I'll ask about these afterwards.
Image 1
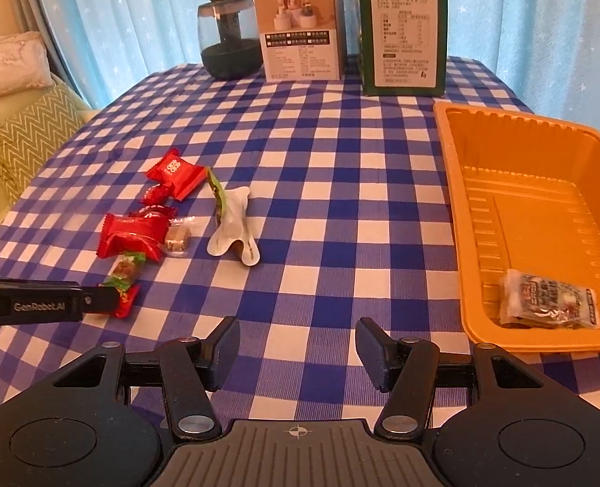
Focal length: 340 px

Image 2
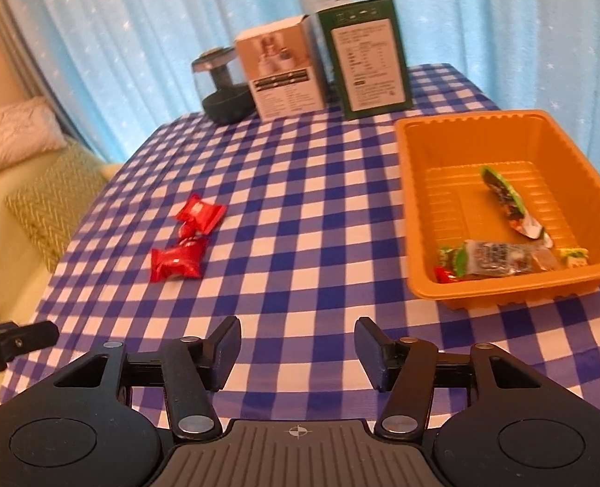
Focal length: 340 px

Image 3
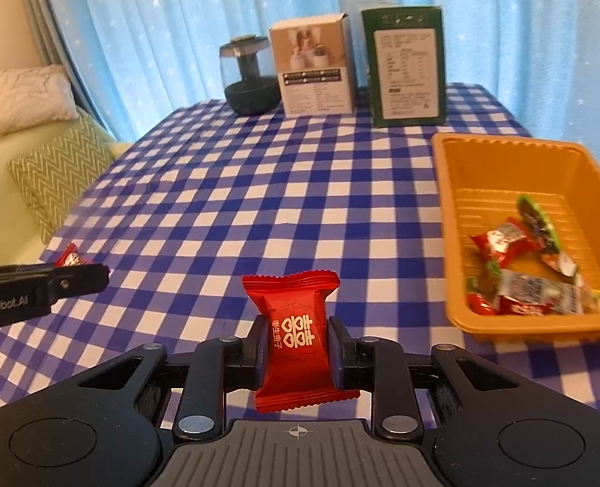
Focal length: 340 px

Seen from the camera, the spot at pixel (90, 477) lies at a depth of 0.038 metres.
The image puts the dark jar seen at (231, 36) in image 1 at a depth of 0.579 metres.
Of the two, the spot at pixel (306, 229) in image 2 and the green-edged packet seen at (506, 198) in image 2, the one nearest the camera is the green-edged packet seen at (506, 198) in image 2.
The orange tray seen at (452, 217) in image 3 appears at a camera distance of 0.272 metres.
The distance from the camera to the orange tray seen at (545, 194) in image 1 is 0.303 metres.
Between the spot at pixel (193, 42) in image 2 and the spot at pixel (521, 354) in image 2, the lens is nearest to the spot at pixel (521, 354) in image 2.
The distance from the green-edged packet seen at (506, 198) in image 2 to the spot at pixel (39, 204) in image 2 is 1.435 metres.
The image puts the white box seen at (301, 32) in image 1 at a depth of 0.497 metres.
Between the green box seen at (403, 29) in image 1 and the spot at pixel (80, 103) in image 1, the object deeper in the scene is the spot at pixel (80, 103) in image 1.
